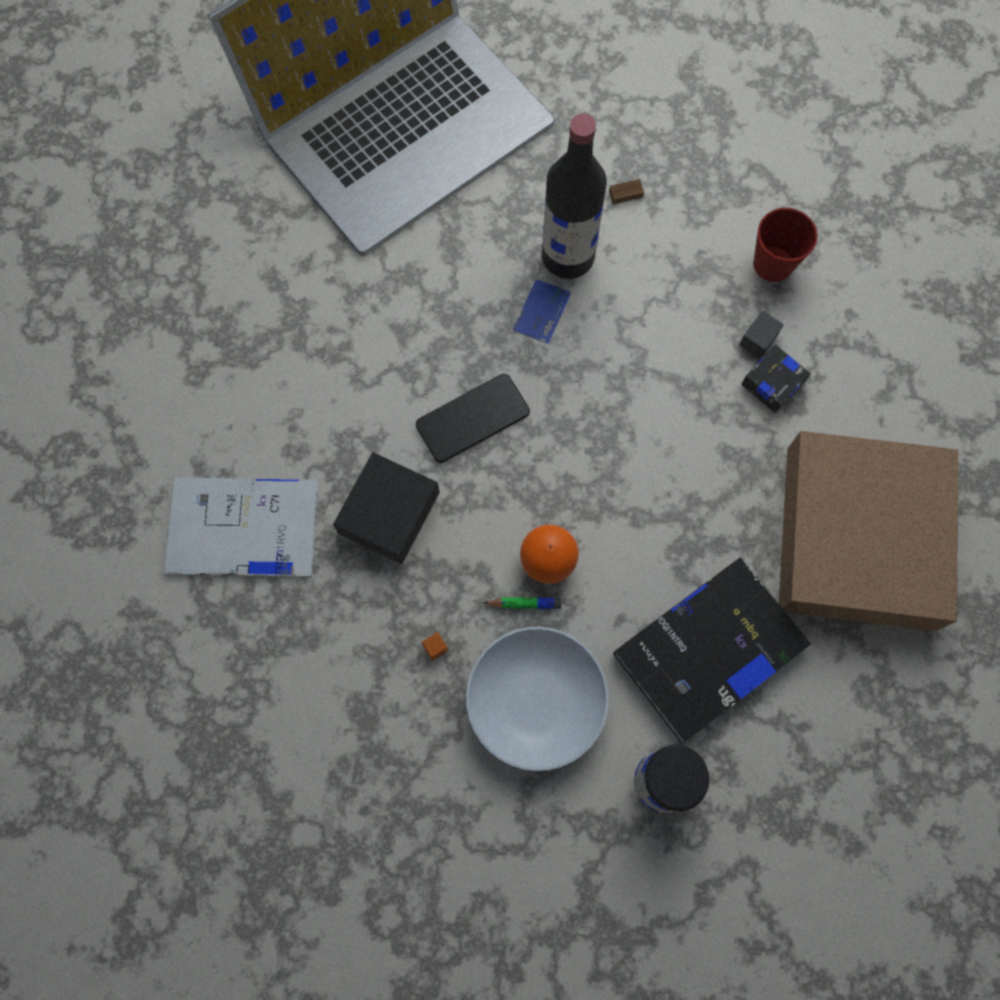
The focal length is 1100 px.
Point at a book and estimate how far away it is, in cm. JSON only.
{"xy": [242, 527], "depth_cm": 142.9}
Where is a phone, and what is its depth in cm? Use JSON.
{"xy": [472, 418], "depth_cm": 147.2}
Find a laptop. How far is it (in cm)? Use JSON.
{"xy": [376, 104], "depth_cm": 160.6}
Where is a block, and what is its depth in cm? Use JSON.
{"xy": [626, 191], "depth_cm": 156.2}
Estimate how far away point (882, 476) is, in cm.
138.1
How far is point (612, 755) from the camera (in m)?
1.35
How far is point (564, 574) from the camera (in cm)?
136.9
